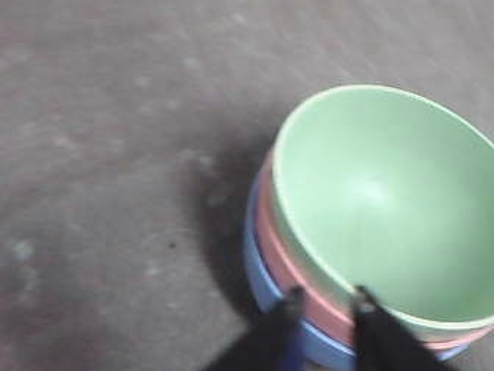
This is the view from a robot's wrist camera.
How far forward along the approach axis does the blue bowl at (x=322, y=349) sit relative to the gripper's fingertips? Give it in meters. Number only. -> 0.152
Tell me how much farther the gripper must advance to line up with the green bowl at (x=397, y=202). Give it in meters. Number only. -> 0.271
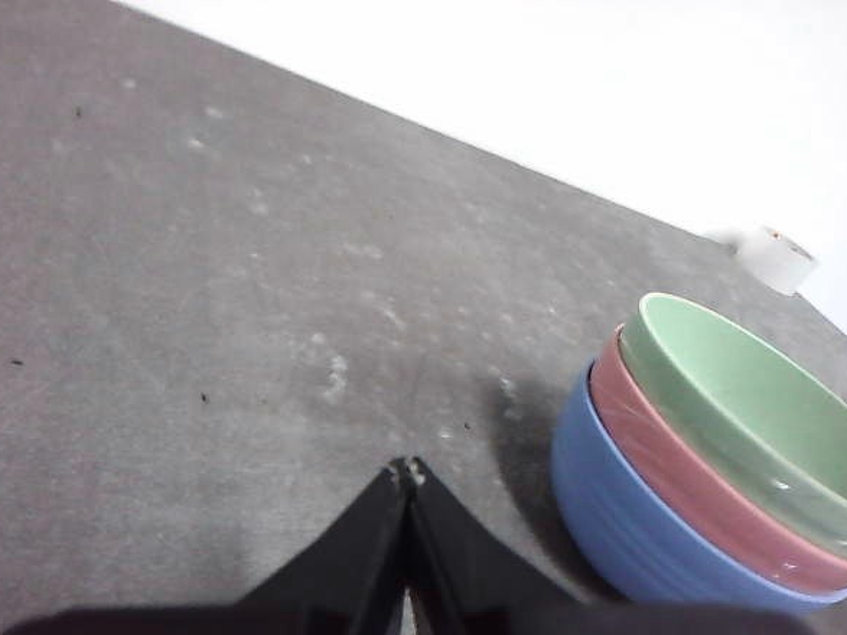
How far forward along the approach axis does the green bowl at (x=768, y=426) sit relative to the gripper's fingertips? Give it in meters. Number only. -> 0.199
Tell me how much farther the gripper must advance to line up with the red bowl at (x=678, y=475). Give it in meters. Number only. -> 0.100
